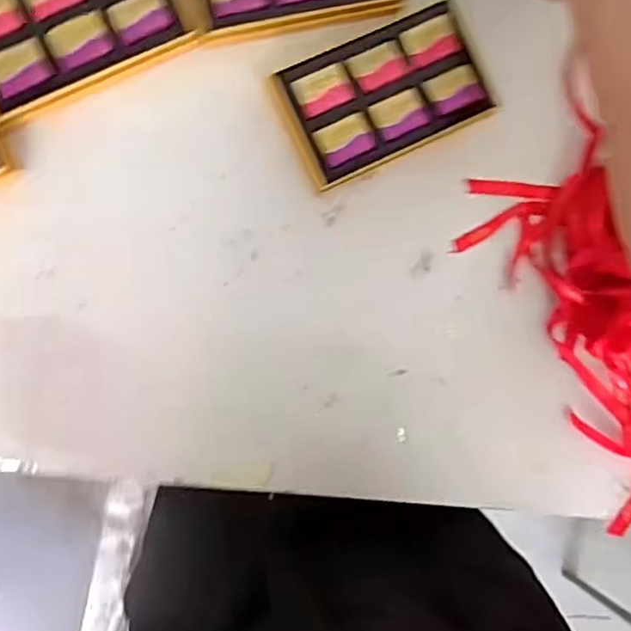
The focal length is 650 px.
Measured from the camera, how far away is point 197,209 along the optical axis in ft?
1.734

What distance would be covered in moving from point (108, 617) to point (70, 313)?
25.87 inches

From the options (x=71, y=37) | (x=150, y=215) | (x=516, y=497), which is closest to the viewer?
(x=71, y=37)

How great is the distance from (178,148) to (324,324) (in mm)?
189

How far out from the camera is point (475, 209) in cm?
55.2

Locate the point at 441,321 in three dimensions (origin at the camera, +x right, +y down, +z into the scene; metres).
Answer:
(0.108, 0.004, 0.567)

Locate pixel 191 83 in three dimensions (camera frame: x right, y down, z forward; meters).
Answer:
(-0.097, -0.181, 0.492)

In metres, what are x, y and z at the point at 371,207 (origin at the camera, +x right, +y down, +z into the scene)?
(0.047, -0.091, 0.542)

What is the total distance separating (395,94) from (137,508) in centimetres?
76.9

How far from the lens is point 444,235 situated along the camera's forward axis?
55.5 cm

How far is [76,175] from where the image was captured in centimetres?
49.7

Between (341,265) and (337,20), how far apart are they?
19.8 cm

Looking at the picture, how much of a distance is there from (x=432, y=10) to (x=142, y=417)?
1.342 feet

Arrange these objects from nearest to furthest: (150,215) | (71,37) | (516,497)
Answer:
(71,37)
(150,215)
(516,497)

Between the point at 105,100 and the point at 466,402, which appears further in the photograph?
the point at 466,402

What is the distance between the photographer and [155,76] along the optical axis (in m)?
0.485

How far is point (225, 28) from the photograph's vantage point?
1.590 ft

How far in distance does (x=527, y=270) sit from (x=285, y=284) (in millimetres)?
211

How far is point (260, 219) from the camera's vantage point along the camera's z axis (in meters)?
0.534

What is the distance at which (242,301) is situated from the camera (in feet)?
1.800

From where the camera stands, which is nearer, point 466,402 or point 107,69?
point 107,69

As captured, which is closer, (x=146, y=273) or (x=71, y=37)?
(x=71, y=37)

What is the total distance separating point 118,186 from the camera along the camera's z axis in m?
0.509
